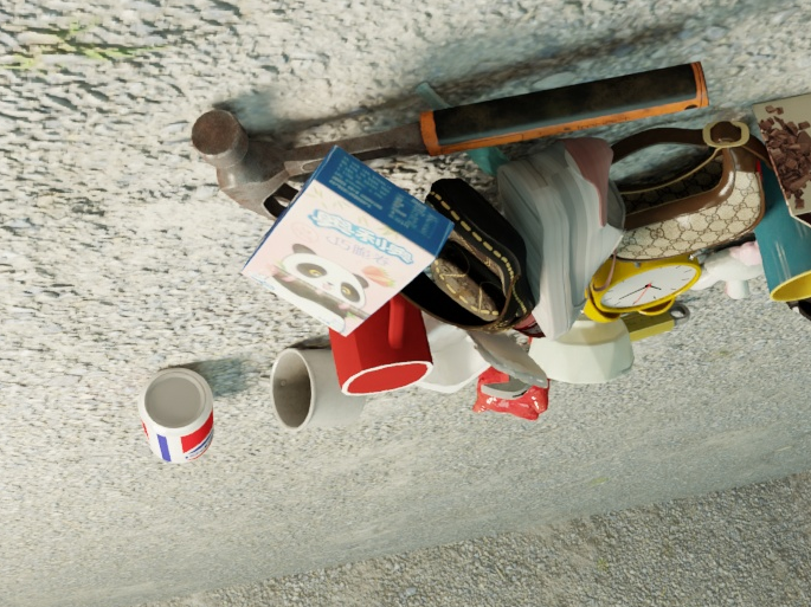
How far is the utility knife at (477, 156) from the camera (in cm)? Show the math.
Edge pixels: (415, 88), (498, 167)
True size across the view ≈ 7.8 cm
Size in pixels = sqrt((498 - 415)^2 + (167 - 88)^2) = 115 px
Focal length ≈ 1090 px
Distance from the camera = focal length * true size / size in pixels = 1090 * 7.8 / 115 = 73.9 cm
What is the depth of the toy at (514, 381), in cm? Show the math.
Edge pixels: (509, 333), (509, 414)
True size across the view ≈ 9.7 cm
Size in pixels = 414 - 333 = 81 px
Distance from the camera = focal length * true size / size in pixels = 1090 * 9.7 / 81 = 130.5 cm
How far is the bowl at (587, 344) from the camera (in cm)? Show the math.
Edge pixels: (528, 351), (633, 351)
True size across the view ≈ 11.4 cm
Size in pixels = 633 - 528 = 105 px
Distance from the camera = focal length * true size / size in pixels = 1090 * 11.4 / 105 = 118.3 cm
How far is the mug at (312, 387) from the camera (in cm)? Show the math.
Edge pixels: (272, 398), (365, 399)
True size across the view ≈ 9.6 cm
Size in pixels = sqrt((365 - 272)^2 + (399 - 398)^2) = 93 px
Distance from the camera = focal length * true size / size in pixels = 1090 * 9.6 / 93 = 112.5 cm
